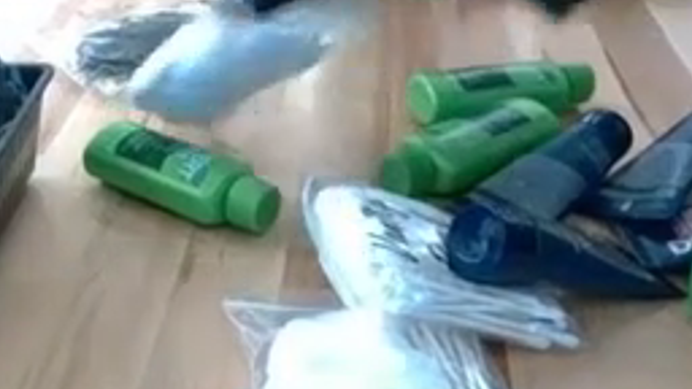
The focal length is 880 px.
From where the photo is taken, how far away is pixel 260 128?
50.0 cm

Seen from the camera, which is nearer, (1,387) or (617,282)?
(1,387)

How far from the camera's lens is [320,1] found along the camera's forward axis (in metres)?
0.397

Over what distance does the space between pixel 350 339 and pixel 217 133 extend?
21.3cm

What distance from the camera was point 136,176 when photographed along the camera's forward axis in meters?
0.413

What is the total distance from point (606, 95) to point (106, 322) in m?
0.349

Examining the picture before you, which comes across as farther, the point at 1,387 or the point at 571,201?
the point at 571,201

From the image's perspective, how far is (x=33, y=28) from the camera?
2.011ft

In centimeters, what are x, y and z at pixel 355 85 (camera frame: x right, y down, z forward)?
(0.3, -6.6, 55.8)

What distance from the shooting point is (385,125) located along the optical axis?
513mm

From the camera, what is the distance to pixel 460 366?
31.7cm

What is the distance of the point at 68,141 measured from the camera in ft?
1.551

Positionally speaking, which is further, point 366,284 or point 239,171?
point 239,171

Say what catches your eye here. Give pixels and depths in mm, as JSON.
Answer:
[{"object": "pale crinkly packet", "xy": [209, 58], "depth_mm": 404}]

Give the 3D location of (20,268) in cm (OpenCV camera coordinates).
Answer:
(-14.4, 3.2, 37.0)

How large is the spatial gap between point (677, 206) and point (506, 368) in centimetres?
13.4

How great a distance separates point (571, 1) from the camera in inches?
13.66

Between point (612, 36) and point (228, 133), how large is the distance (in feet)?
0.970
